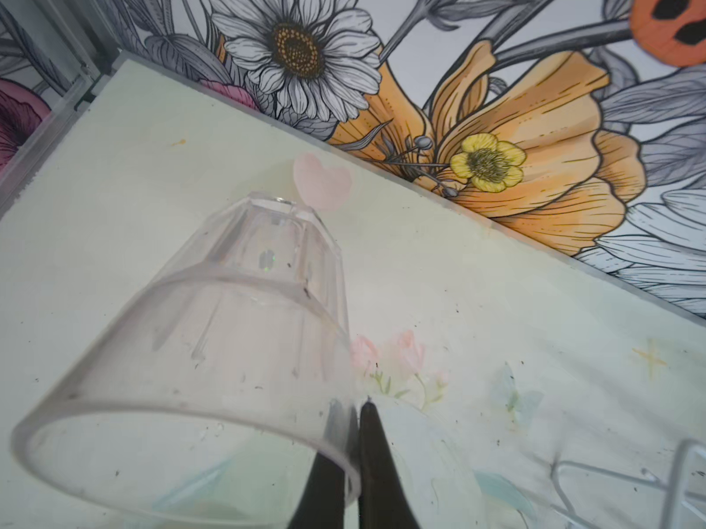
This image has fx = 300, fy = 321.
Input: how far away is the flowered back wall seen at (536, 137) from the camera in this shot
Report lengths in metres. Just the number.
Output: 0.202
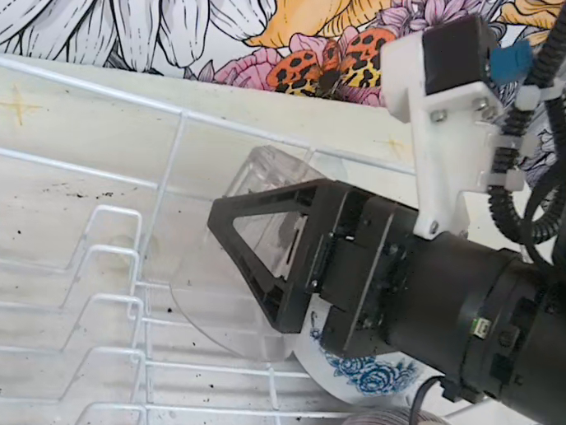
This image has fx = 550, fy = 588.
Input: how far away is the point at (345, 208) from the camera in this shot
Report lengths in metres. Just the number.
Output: 0.238
